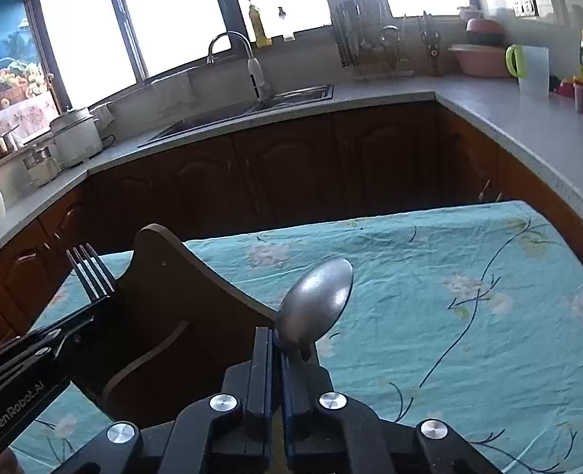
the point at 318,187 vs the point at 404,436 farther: the point at 318,187
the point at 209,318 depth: 147 millimetres
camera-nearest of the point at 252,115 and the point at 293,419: the point at 293,419
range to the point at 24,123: 1464 millimetres
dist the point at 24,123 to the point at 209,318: 2204 millimetres
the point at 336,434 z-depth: 70 millimetres
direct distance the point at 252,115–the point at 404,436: 1174 millimetres
